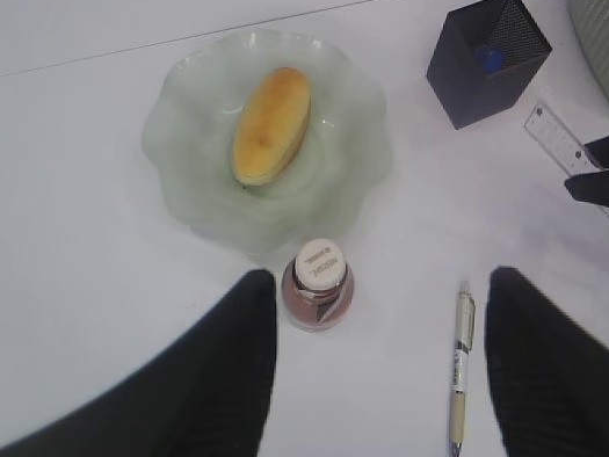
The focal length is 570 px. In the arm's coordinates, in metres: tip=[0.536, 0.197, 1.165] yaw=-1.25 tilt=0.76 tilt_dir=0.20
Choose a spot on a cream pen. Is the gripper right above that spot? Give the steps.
Cream pen: at (462, 364)
Where the gripper would land: (321, 371)
Error right in the picture ~ 0.121 m
Error up in the picture ~ 0.006 m
Picture right, in the arm's axes = (cos(yaw), sin(yaw)) = (cos(-1.25), sin(-1.25)) = (0.315, -0.949)
Picture up, in the arm's axes = (-sin(yaw), cos(yaw)) = (0.949, 0.315)
Move = error right * picture right + error up * picture up = 0.121 * (0.315, -0.949) + 0.006 * (0.949, 0.315) = (0.044, -0.113) m
Target = tip + move = (0.536, 0.197) + (0.044, -0.113) = (0.580, 0.084) m
Length of the move = sqrt(0.044**2 + (-0.113)**2) = 0.121 m
Lined up (within 0.02 m)? 0.121 >= 0.02, so no
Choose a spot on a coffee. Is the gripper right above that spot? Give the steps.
Coffee: at (318, 283)
Where the gripper would land: (321, 371)
Error right in the picture ~ -0.009 m
Error up in the picture ~ 0.046 m
Picture right, in the arm's axes = (cos(yaw), sin(yaw)) = (cos(-1.25), sin(-1.25)) = (0.315, -0.949)
Picture up, in the arm's axes = (-sin(yaw), cos(yaw)) = (0.949, 0.315)
Move = error right * picture right + error up * picture up = -0.009 * (0.315, -0.949) + 0.046 * (0.949, 0.315) = (0.041, 0.023) m
Target = tip + move = (0.536, 0.197) + (0.041, 0.023) = (0.577, 0.220) m
Length of the move = sqrt(0.041**2 + 0.023**2) = 0.047 m
Lined up (within 0.02 m)? 0.047 >= 0.02, so no
